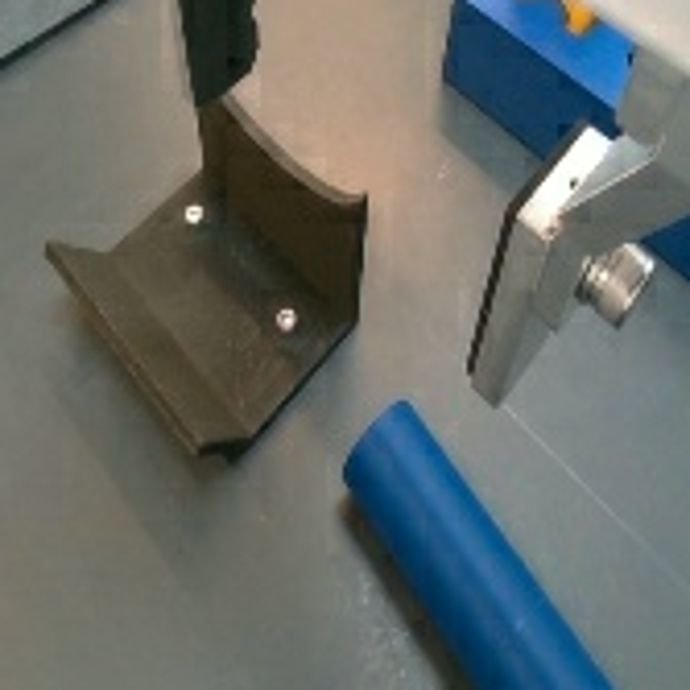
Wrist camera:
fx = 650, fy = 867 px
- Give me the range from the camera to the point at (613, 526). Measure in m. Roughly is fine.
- About 0.31 metres.
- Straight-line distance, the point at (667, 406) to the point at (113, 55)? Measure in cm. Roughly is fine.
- It's about 37 centimetres.
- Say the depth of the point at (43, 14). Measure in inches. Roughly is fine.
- 17 inches, roughly.
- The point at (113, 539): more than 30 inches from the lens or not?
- nope
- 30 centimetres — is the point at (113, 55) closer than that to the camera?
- nope
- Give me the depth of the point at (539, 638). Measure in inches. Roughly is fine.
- That's 10 inches.
